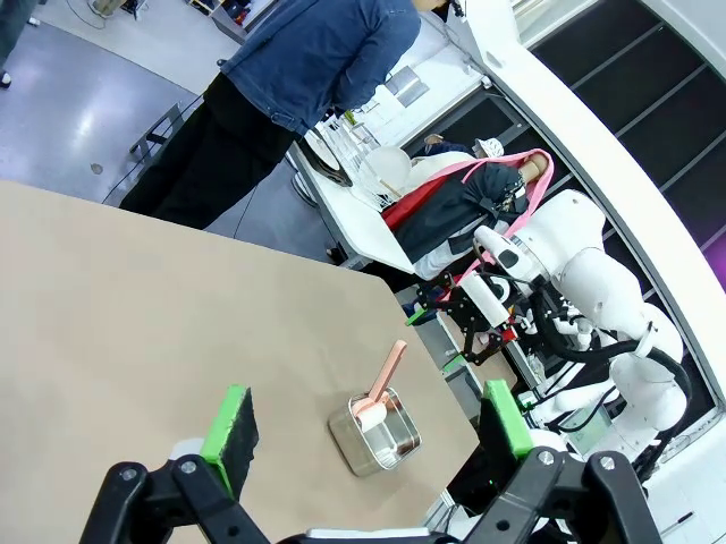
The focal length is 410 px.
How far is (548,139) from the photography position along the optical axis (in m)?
4.054

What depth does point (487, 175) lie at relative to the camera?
1944mm

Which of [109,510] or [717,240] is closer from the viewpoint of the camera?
[109,510]

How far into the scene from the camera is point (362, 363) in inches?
32.89

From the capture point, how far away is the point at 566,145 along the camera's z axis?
3.843 meters

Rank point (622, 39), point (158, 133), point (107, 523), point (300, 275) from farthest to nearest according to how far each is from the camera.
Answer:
point (622, 39) > point (158, 133) > point (300, 275) > point (107, 523)

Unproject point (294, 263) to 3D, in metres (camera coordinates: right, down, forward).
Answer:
(-0.143, -0.031, 0.860)

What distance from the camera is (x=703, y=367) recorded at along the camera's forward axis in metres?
2.995

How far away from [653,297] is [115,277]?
14.490 ft

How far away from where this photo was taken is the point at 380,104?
200.45 inches

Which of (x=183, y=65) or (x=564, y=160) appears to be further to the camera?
(x=564, y=160)

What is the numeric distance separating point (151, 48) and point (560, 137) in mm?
4024

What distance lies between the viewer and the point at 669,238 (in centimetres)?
325.4

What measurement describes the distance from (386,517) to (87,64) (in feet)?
9.435

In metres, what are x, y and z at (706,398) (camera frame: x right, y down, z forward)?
(3.458, 1.209, 2.970)

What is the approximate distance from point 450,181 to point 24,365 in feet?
6.560

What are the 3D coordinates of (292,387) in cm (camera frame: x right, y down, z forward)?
(-10.6, 16.4, 60.1)

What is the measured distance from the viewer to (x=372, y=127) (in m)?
5.160

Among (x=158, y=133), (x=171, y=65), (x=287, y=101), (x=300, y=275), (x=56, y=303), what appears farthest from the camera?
(x=171, y=65)

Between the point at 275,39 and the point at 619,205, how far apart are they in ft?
12.463

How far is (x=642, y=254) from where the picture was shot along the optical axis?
3423 mm

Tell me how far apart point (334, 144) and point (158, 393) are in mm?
1694

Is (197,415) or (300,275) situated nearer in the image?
(197,415)
